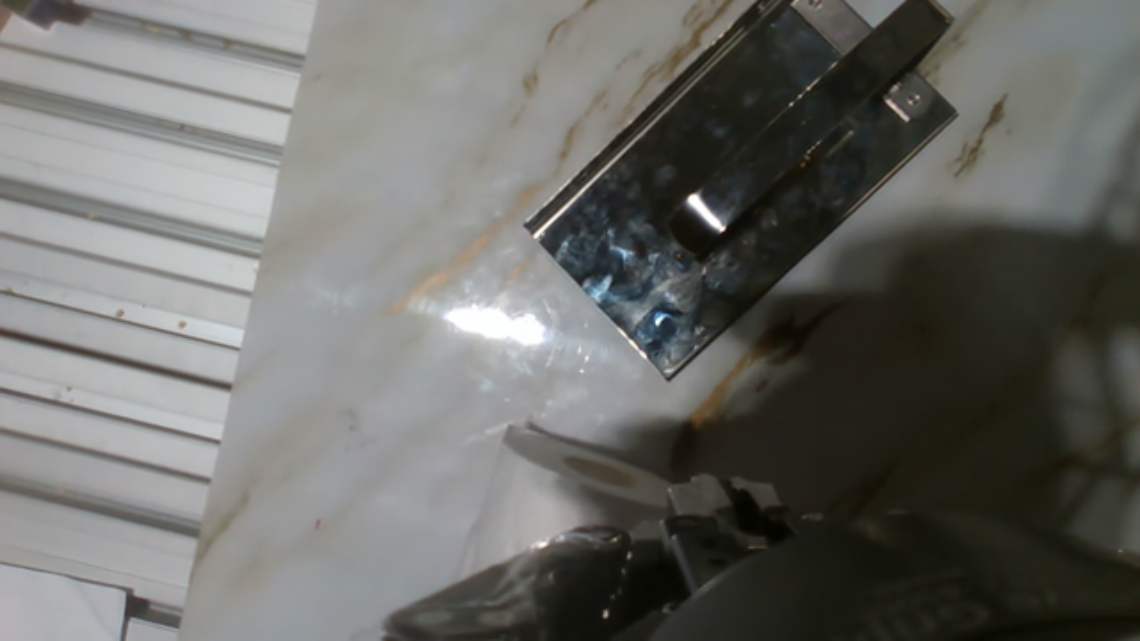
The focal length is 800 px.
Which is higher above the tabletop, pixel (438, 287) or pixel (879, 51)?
pixel (879, 51)

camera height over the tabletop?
386 millimetres

